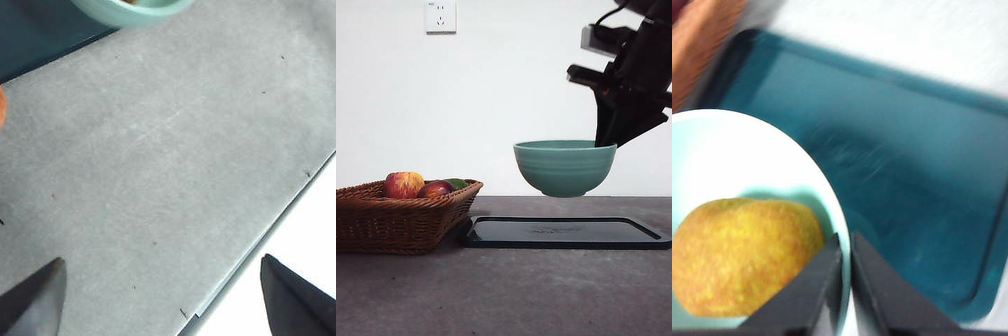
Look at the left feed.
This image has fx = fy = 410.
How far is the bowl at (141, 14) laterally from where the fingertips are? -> Close to 0.8 in to the left.
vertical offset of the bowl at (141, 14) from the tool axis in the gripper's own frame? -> Roughly 2.8 in up.
